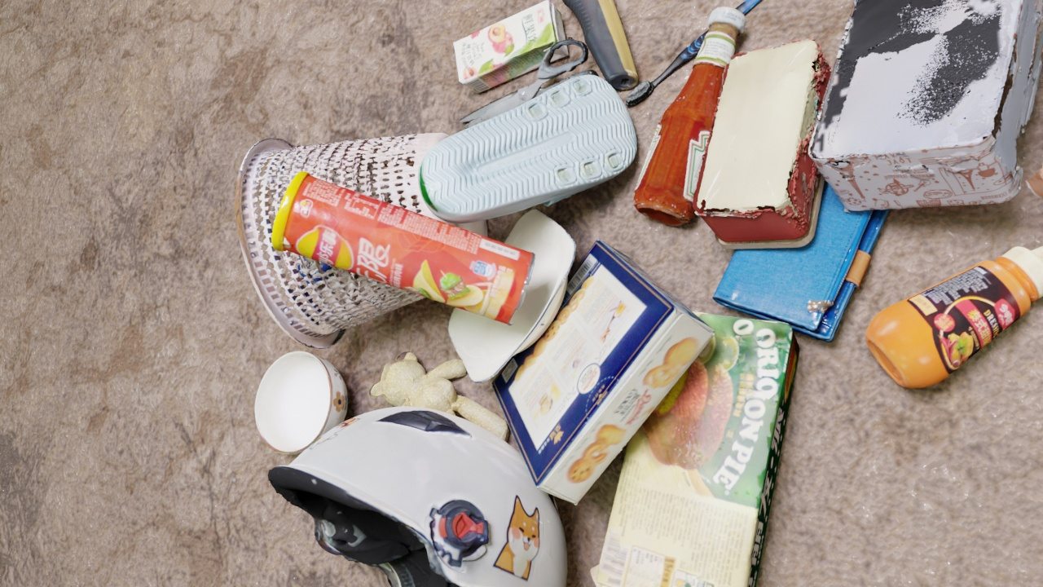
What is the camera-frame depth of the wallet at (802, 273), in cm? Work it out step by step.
Edges: (826, 184), (766, 319)
True size across the line of sight ≈ 12.6 cm
Size in pixels = √((826 − 766)² + (319 − 184)²) = 148 px
Focal length ≈ 750 px
Distance from the camera = focal length × true size / size in pixels = 750 × 12.6 / 148 = 63.9 cm
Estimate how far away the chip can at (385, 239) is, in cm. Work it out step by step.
Edges: (278, 207), (523, 289)
True size across the line of sight ≈ 22.4 cm
Size in pixels = √((523 − 278)² + (289 − 207)²) = 258 px
Distance from the camera = focal length × true size / size in pixels = 750 × 22.4 / 258 = 65.1 cm
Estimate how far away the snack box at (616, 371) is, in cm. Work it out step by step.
Edges: (687, 307), (539, 489)
True size across the line of sight ≈ 20.4 cm
Size in pixels = √((687 − 539)² + (489 − 307)²) = 235 px
Distance from the camera = focal length × true size / size in pixels = 750 × 20.4 / 235 = 65.1 cm
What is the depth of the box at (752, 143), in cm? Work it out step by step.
Edges: (767, 47), (754, 248)
True size across the line of sight ≈ 17.0 cm
Size in pixels = √((767 − 754)² + (248 − 47)²) = 201 px
Distance from the camera = focal length × true size / size in pixels = 750 × 17.0 / 201 = 63.4 cm
